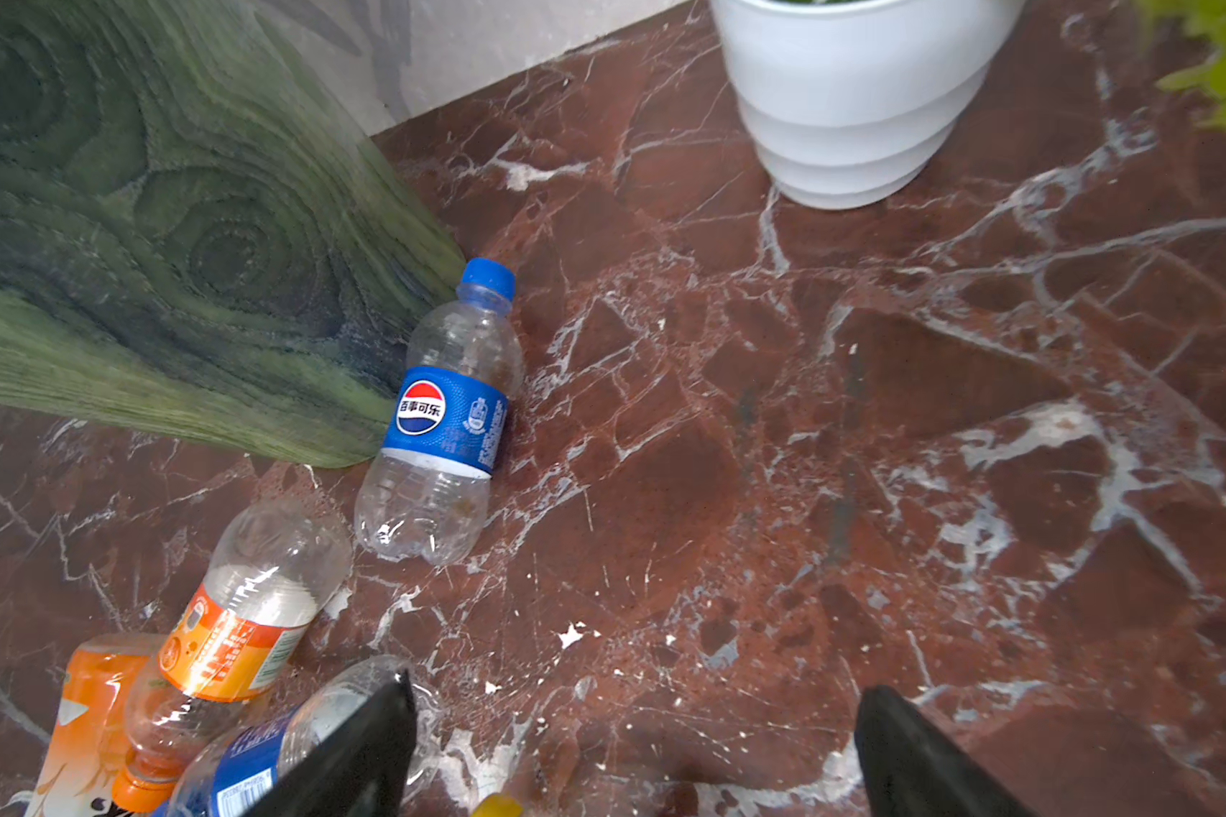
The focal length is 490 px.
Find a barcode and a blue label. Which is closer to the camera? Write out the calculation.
Barcode: pixel (289, 639), depth ≈ 27.0 cm
Blue label: pixel (453, 412), depth ≈ 24.5 cm
Depths: 24.5 < 27.0
Closer: blue label
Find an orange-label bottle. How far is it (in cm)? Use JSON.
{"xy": [223, 657], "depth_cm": 24.8}
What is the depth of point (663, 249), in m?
0.294
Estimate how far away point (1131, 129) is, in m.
0.228
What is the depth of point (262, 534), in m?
0.257
